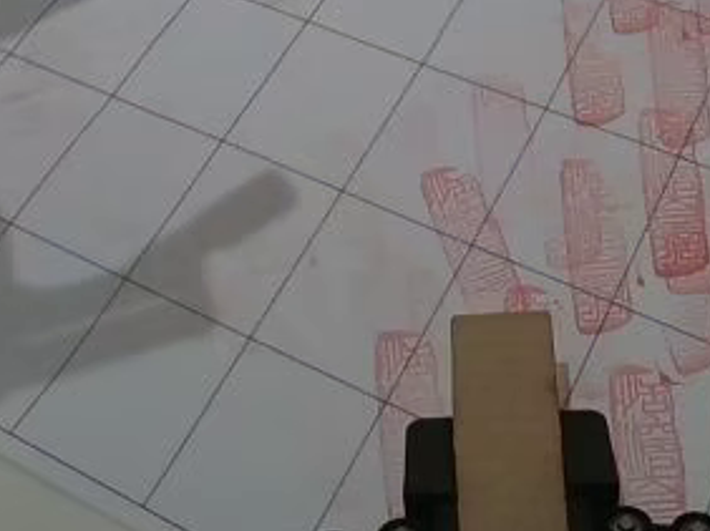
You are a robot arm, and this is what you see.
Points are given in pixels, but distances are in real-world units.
A straight line from point (x=79, y=99) to point (x=464, y=481) would be 0.152m long.
Along the camera's viewing axis, point (x=396, y=51) is 0.243m out.
Measured from the camera, point (x=44, y=210) is 0.254m away.
From the lens, point (x=681, y=139) is about 0.217m away.
